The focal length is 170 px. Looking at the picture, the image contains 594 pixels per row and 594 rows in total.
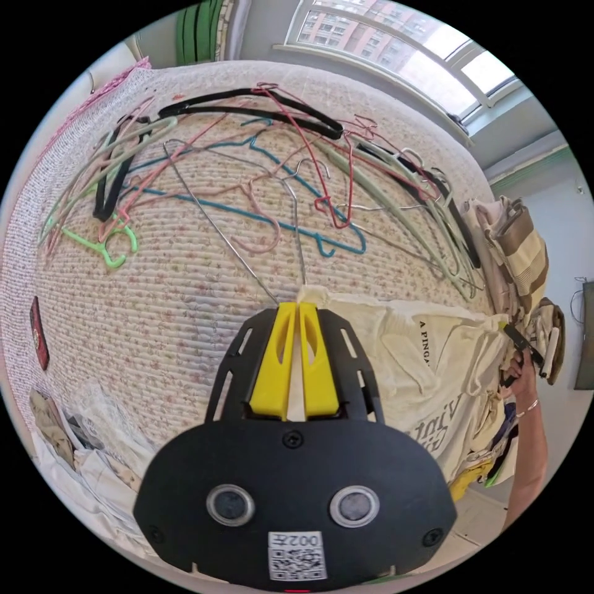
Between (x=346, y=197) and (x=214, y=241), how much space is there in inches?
8.25

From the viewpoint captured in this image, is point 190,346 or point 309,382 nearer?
point 309,382

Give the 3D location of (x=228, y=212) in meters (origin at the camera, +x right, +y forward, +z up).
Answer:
(-0.089, 0.191, 0.113)

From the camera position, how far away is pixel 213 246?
0.184 meters

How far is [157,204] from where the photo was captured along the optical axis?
166 millimetres

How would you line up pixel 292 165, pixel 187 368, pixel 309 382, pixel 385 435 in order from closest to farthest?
1. pixel 385 435
2. pixel 309 382
3. pixel 187 368
4. pixel 292 165

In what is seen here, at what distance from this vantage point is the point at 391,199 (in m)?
0.266

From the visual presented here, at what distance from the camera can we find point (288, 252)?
0.701ft

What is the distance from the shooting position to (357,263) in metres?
0.243

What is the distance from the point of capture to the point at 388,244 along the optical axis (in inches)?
10.46

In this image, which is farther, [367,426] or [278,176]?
[278,176]

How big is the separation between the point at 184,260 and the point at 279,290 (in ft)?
0.396

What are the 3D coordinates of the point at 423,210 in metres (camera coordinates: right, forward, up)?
(0.272, 0.295, 0.202)

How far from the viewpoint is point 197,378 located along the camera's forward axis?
0.169 meters

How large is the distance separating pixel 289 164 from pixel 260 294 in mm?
206

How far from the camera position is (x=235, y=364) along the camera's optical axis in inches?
2.99

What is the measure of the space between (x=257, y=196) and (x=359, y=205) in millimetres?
164

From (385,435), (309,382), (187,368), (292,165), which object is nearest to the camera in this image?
(385,435)

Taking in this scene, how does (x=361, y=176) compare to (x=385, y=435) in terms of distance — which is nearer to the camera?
(x=385, y=435)

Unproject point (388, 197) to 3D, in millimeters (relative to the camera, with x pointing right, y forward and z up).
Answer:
(162, 262, 192)

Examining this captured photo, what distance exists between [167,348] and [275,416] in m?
0.174

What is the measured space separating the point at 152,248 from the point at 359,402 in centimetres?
25.3

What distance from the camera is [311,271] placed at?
0.223m
